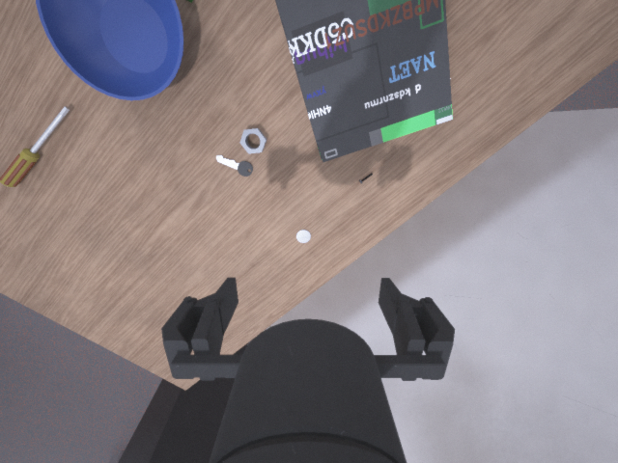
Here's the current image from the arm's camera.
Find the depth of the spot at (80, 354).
159.6 cm
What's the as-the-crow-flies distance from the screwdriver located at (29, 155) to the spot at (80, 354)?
201.8 cm
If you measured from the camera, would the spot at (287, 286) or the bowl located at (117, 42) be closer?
the bowl located at (117, 42)
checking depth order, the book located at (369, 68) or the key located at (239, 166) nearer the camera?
the book
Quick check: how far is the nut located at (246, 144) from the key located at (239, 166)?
3.0 cm
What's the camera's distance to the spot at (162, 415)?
93.9 cm
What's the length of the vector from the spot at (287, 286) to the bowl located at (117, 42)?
34.2 cm
